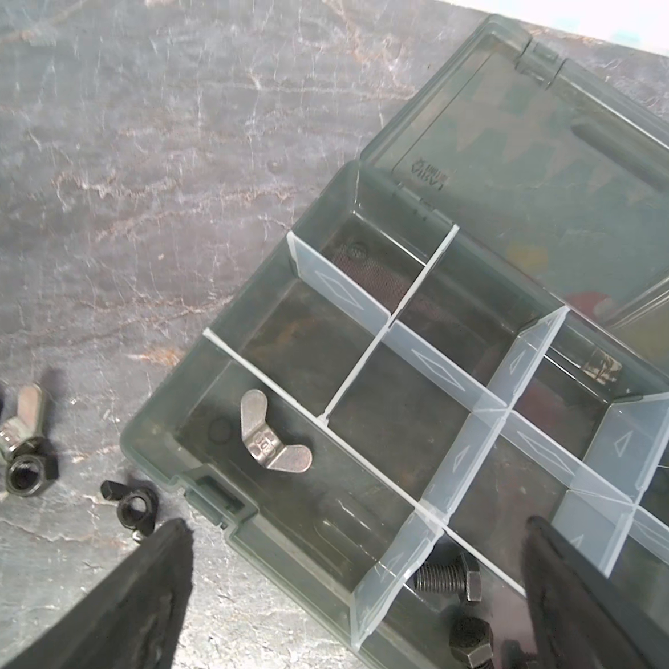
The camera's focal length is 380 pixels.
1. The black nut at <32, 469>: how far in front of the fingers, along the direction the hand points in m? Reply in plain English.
The gripper's remaining advance to be level with the black nut at <32, 469> is 0.102 metres.
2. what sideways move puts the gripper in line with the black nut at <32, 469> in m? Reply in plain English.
Laterally, the black nut at <32, 469> lies away from the gripper tips by 0.190 metres to the left.
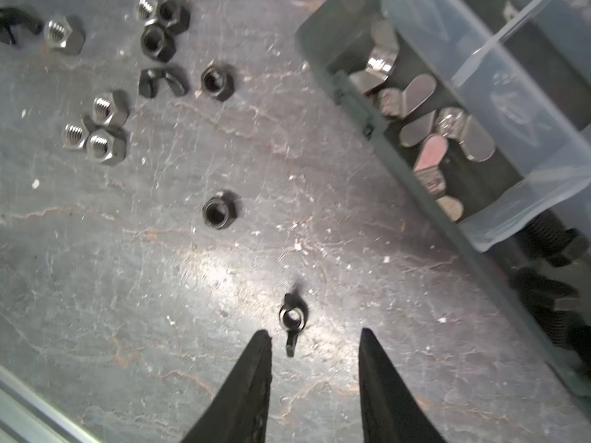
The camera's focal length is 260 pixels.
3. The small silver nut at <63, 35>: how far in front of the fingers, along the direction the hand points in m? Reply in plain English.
The gripper's remaining advance to be level with the small silver nut at <63, 35> is 0.190 metres.
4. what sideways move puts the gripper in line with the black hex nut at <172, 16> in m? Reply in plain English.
Laterally, the black hex nut at <172, 16> lies away from the gripper tips by 0.116 metres to the left.
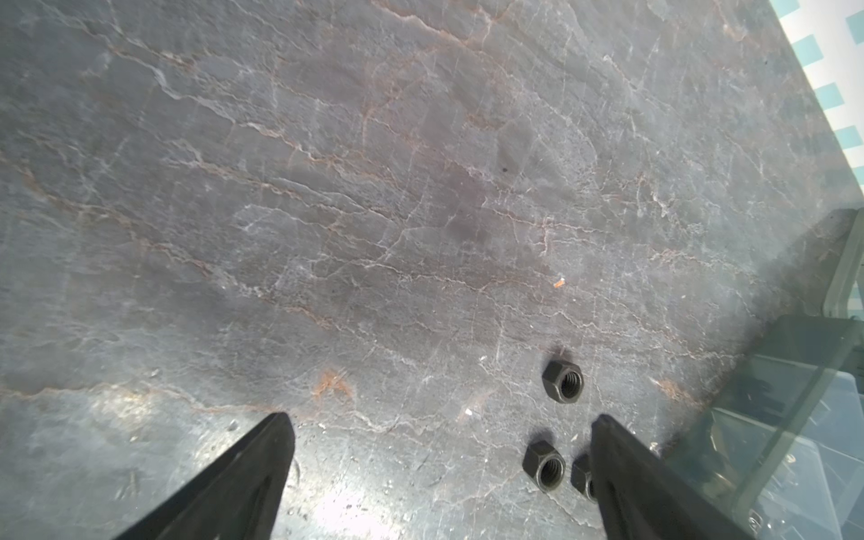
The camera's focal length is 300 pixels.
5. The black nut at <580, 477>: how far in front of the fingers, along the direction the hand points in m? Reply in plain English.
The gripper's remaining advance to be level with the black nut at <580, 477> is 0.047 metres.
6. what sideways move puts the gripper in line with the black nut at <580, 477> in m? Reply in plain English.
Laterally, the black nut at <580, 477> lies away from the gripper tips by 0.089 metres to the right.
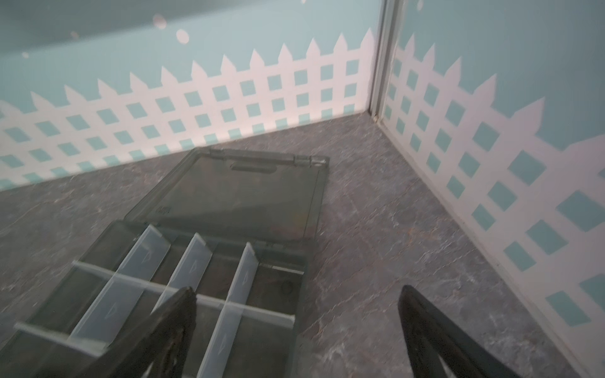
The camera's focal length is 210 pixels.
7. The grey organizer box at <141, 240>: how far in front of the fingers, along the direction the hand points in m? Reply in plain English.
The gripper's remaining advance to be level with the grey organizer box at <141, 240> is 0.155 metres.
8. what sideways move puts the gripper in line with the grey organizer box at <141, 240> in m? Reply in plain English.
Laterally, the grey organizer box at <141, 240> lies away from the gripper tips by 0.208 metres to the left.
